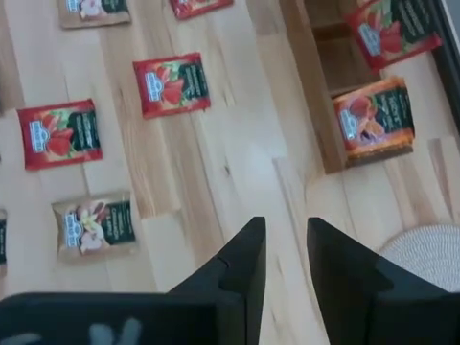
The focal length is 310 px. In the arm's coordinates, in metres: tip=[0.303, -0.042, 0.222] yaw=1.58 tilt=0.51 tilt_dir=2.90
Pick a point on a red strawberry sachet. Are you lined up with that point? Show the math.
Red strawberry sachet: at (58, 126)
Spot straight below the gripper: (237, 219)
Gap right in the image ≈ -0.188 m
Gap up in the image ≈ 0.095 m
Image right, in the arm's axes = (cos(yaw), sin(yaw)) = (cos(1.58), sin(1.58)) = (-0.009, 1.000)
Image up, in the arm's axes = (-sin(yaw), cos(yaw)) = (-1.000, -0.009)
Move = gap right × image right + gap up × image up = -0.188 × (-0.009, 1.000) + 0.095 × (-1.000, -0.009) = (-0.093, -0.189) m
Goal = tip + move = (0.303, -0.042) + (-0.093, -0.189) = (0.210, -0.231) m
Length of the move = √((-0.093)² + (-0.189)²) = 0.211 m
Lined up (within 0.02 m)? 0.211 ≥ 0.02, so no
